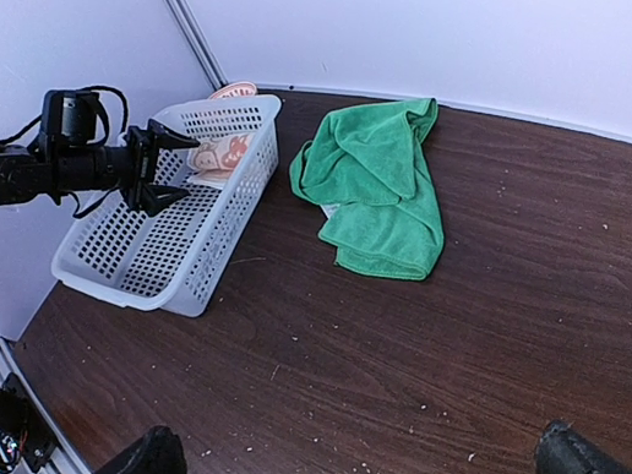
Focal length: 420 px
Is the green towel at <376, 192> more than 1000 millimetres from where the picture was taken? Answer yes or no.
No.
At what distance from the camera does the table at <566, 309> appear? No need to be exact. Use a full sentence.
The table at <566, 309> is at a depth of 363 millimetres.
If you measured from the camera, how much farther would point <370, 245> be than point <559, 446>? No need to be exact. Use a full sentence.
The depth gap between point <559, 446> and the farther point <370, 245> is 407 millimetres.
Any idea how far the green towel at <376, 192> is from the table at <566, 309>? No need to be exact. Use a full sentence.
The green towel at <376, 192> and the table at <566, 309> are 262 millimetres apart.
How far is point <608, 168> from where the picture was taken? No need to be exact. Use a full sentence.
The photo places point <608, 168> at a depth of 440 millimetres.
whats closer to the camera point <601, 60> or point <98, 75>
Use a full sentence.
For point <601, 60> versus point <98, 75>, closer to the camera is point <601, 60>.
what is distance of point <621, 157> to the camera
No need to be exact. Use a full sentence.
Point <621, 157> sits 441 millimetres from the camera.
Distance from point <370, 245> to point <621, 157>? No need to be exact. Use a full sentence.
Measured point to point, point <621, 157> and point <370, 245> are 363 millimetres apart.
